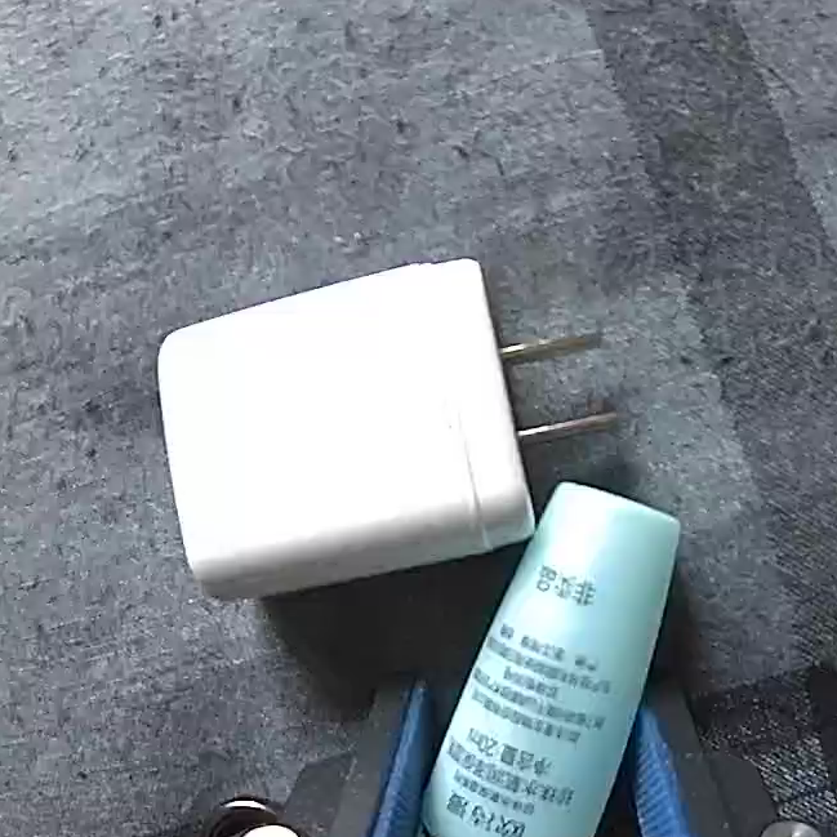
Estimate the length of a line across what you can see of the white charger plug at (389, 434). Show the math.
Actual span ≈ 4.0 cm
Opposite edges: (358, 278), (416, 564)
Apparent span = √((416 − 358)² + (564 − 278)²) = 292 px
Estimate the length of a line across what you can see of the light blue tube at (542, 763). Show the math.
Actual span ≈ 2.4 cm
Opposite edges: (449, 729), (611, 789)
Apparent span = √((611 − 449)² + (789 − 729)²) = 173 px
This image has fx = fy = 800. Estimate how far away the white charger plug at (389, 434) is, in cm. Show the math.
Depth = focal length × actual span / apparent span = 800 × 4.0 / 292 = 11.0 cm
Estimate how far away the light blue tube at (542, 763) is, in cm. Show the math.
Depth = focal length × actual span / apparent span = 800 × 2.4 / 173 = 11.1 cm
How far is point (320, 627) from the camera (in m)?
0.124
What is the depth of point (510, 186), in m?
0.124
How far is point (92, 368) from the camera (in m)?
0.124
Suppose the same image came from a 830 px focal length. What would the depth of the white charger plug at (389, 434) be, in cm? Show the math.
Depth = focal length × actual span / apparent span = 830 × 4.0 / 292 = 11.4 cm
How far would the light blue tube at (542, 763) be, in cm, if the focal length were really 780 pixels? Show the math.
Depth = focal length × actual span / apparent span = 780 × 2.4 / 173 = 10.8 cm
